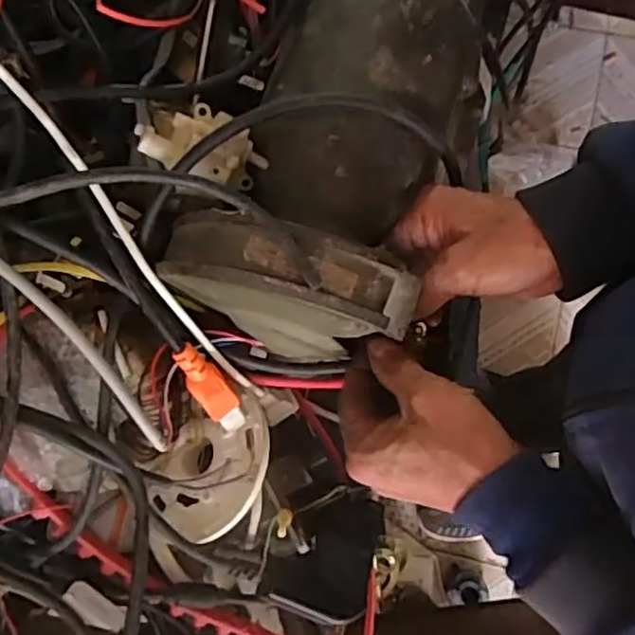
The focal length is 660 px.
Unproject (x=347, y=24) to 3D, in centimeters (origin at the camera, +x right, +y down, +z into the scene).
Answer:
(1.8, -17.5, 39.5)

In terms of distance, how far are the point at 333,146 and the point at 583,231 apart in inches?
5.74

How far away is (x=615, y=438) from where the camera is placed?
0.955 feet

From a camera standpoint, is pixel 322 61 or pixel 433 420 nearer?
pixel 433 420

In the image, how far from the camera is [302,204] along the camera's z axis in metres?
0.403

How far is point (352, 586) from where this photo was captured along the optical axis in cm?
46.9

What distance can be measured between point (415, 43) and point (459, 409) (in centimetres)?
22.5

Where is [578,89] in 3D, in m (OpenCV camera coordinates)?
(0.635, -0.554, 1.608)

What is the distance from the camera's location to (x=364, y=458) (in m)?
0.372

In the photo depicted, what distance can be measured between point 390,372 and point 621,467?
0.141 metres

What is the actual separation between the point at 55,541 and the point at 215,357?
148mm

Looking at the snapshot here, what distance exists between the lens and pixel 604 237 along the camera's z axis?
0.350 metres

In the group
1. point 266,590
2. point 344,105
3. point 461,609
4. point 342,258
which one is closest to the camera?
point 342,258

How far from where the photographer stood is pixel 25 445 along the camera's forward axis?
39.5cm

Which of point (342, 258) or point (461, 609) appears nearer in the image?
point (342, 258)

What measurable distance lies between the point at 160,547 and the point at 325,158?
0.907ft

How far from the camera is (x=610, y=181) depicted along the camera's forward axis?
0.346 m

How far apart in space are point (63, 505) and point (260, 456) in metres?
0.122

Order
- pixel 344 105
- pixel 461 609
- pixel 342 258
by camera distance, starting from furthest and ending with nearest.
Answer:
pixel 461 609 > pixel 344 105 > pixel 342 258

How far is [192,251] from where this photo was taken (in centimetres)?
36.1

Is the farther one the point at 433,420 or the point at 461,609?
the point at 461,609

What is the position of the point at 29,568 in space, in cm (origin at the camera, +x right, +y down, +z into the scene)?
(-17.5, 15.3, 40.4)

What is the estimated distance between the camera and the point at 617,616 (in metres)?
0.302
